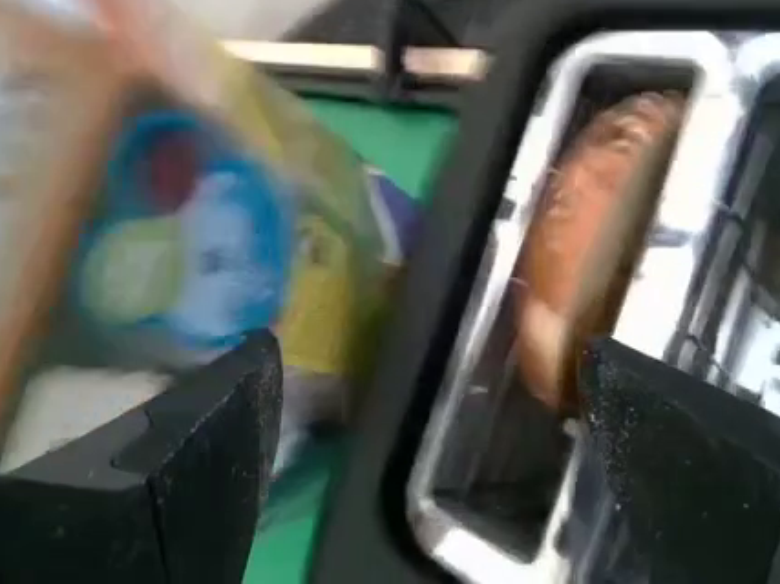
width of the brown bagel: 0.03 m
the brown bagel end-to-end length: 0.08 m
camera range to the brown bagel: 0.15 m
